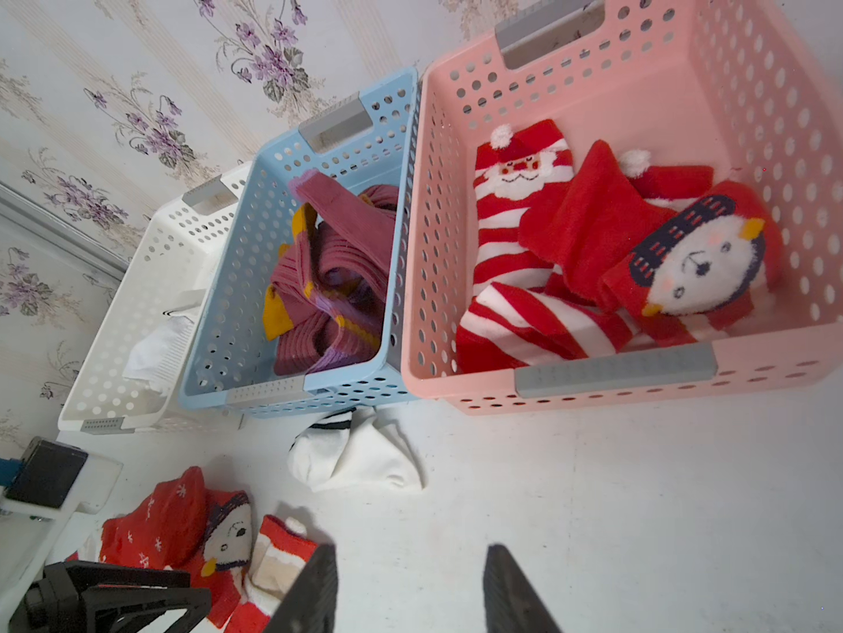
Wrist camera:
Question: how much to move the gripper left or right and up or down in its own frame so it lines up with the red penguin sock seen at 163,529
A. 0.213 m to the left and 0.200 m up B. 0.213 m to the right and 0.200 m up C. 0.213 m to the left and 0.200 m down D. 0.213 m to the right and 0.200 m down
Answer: C. 0.213 m to the left and 0.200 m down

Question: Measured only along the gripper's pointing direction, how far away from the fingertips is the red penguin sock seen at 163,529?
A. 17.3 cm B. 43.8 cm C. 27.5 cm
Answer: A. 17.3 cm

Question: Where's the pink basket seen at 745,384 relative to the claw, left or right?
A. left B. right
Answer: B. right

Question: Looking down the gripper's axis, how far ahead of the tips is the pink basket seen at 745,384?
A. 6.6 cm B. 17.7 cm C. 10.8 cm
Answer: C. 10.8 cm

